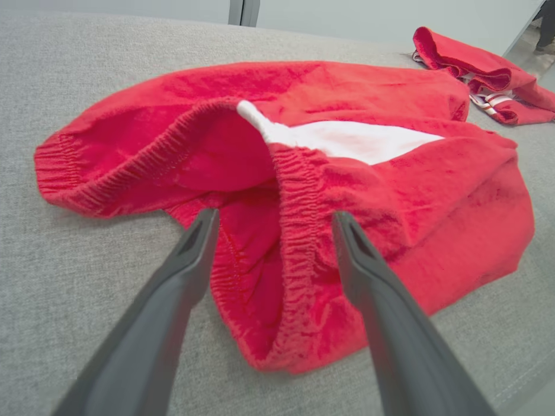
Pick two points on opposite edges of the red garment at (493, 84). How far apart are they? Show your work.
Actual size ≈ 23.5 cm
Opposite edges: (414, 35), (551, 120)
Apparent size = √((551 − 414)² + (120 − 35)²) = 161 px
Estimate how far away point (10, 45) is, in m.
0.232
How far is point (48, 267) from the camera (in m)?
0.131
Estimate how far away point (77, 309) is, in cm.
12.5
